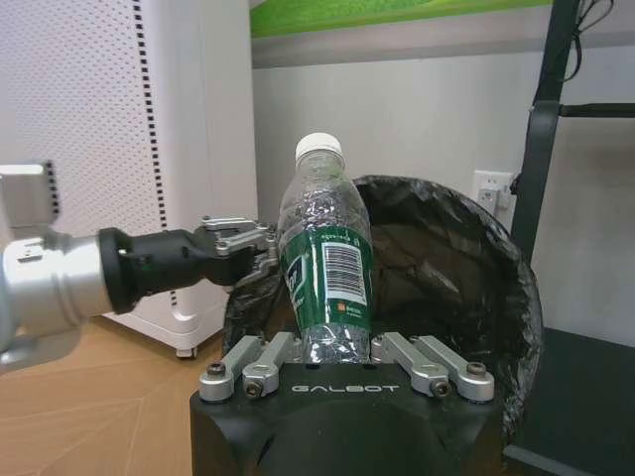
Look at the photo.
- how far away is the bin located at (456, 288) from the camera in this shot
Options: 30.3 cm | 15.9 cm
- 30.3 cm
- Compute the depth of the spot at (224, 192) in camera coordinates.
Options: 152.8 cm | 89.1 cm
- 89.1 cm
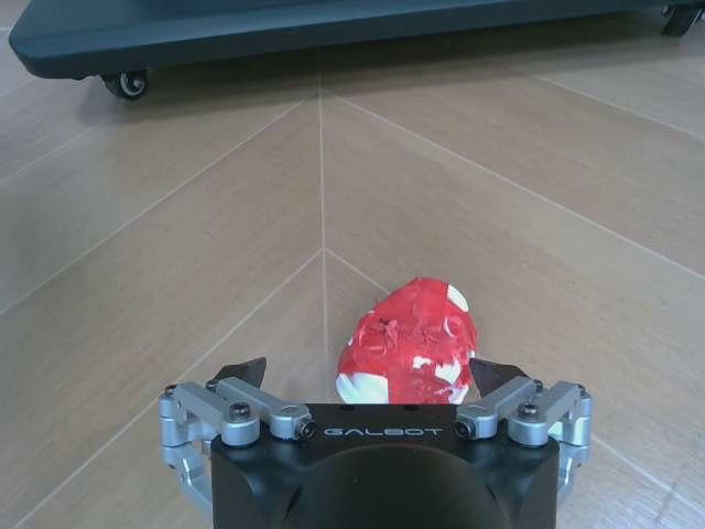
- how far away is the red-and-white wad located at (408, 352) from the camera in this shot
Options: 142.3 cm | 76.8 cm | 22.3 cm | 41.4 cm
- 22.3 cm
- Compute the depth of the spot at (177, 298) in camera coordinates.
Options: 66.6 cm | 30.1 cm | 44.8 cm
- 30.1 cm
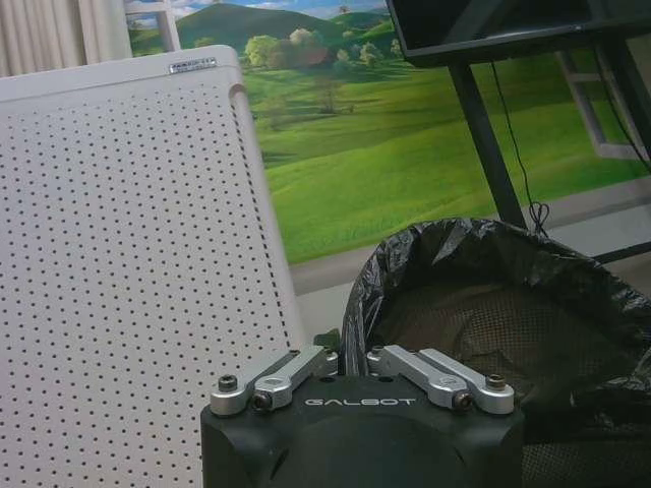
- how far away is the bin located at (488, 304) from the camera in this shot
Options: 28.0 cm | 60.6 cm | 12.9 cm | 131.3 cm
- 28.0 cm
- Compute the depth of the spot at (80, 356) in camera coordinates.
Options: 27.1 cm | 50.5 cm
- 50.5 cm
